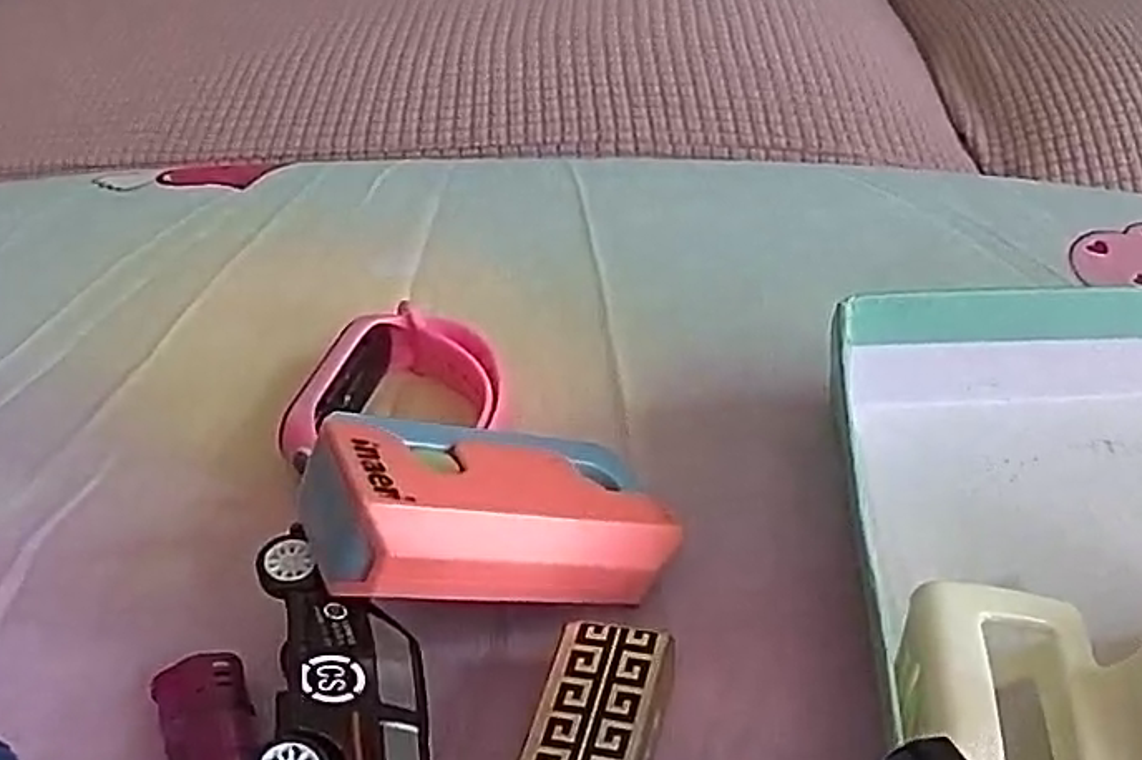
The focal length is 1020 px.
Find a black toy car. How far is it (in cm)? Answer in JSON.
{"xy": [347, 737], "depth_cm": 15.9}
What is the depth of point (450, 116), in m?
0.417
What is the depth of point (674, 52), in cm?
42.8
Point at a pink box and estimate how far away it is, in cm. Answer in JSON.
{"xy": [487, 530], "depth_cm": 17.6}
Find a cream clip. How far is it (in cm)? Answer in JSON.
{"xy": [1026, 714], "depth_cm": 13.9}
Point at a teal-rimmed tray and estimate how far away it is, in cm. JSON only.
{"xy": [878, 598], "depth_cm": 15.6}
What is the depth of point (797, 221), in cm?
29.6
